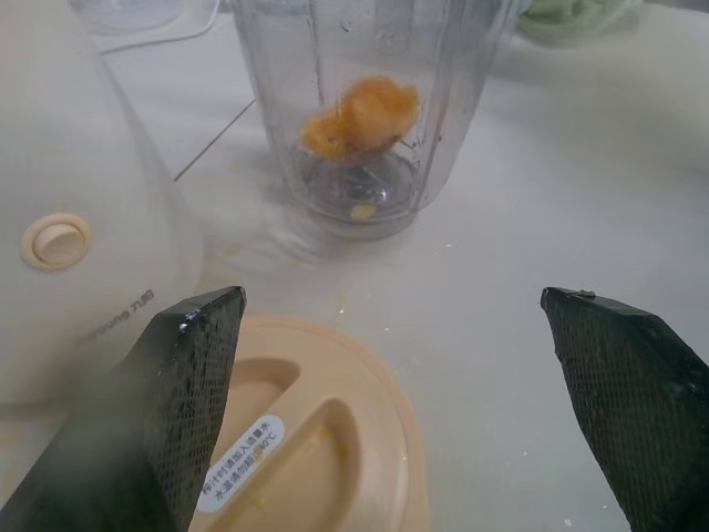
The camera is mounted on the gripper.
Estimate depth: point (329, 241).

Estimated at 25.8 cm.

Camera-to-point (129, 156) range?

Depth: 17.1 cm.

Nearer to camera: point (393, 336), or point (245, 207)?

Point (393, 336) is nearer.

